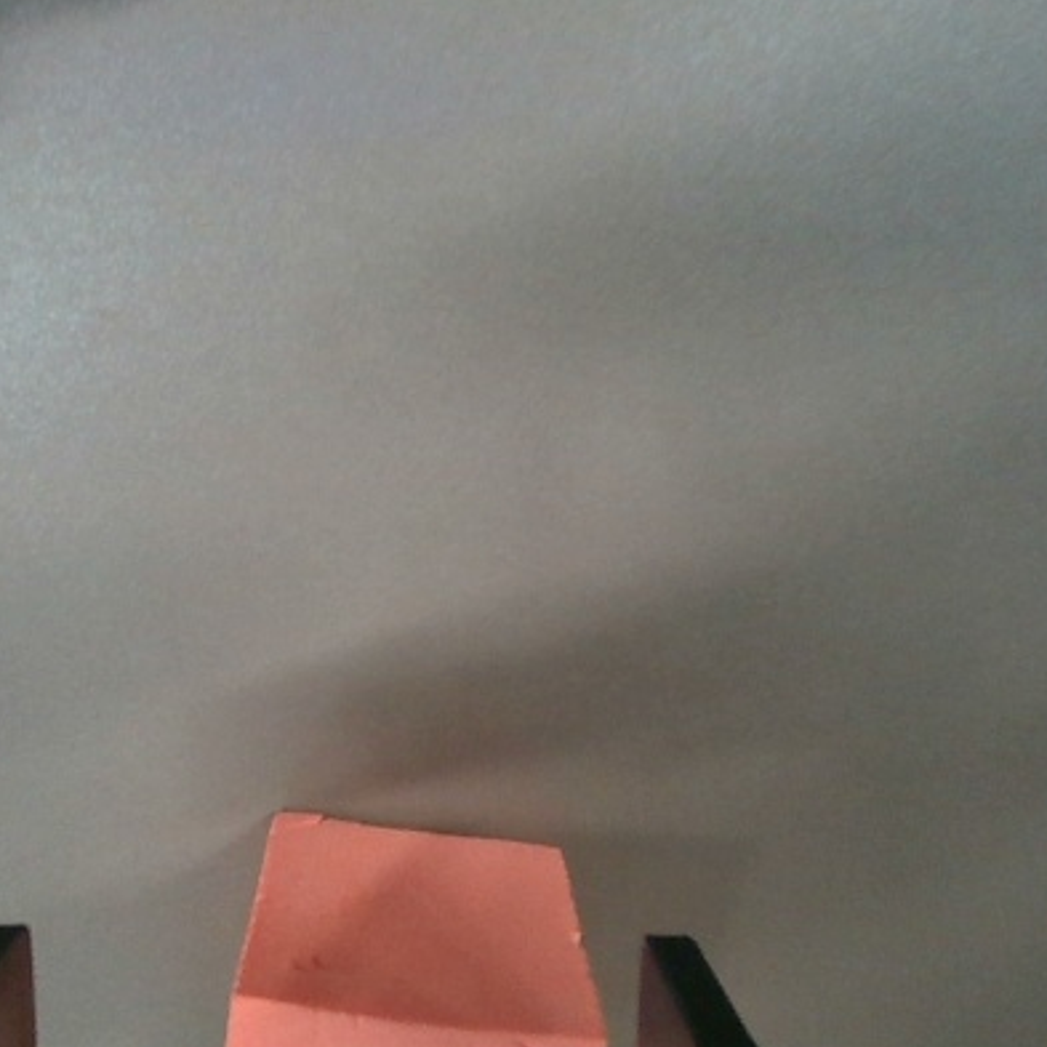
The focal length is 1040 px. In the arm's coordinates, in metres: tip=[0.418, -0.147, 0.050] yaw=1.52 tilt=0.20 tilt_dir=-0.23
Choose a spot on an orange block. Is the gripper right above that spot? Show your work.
Orange block: at (408, 1040)
Going straight down, the gripper lands at: (342, 955)
Offset right in the image ~ 0.011 m
Offset up in the image ~ -0.007 m
Image right, in the arm's axes = (cos(yaw), sin(yaw)) = (cos(1.52), sin(1.52)) = (0.051, 0.999)
Image up, in the arm's axes = (-sin(yaw), cos(yaw)) = (-0.999, 0.051)
Move = offset right * image right + offset up * image up = 0.011 * (0.051, 0.999) + (-0.007) * (-0.999, 0.051) = (0.008, 0.011) m
Goal = tip + move = (0.418, -0.147) + (0.008, 0.011) = (0.426, -0.136) m
Length of the move = sqrt(0.008**2 + 0.011**2) = 0.014 m
Lined up (within 0.02 m)? 0.014 < 0.02, so yes
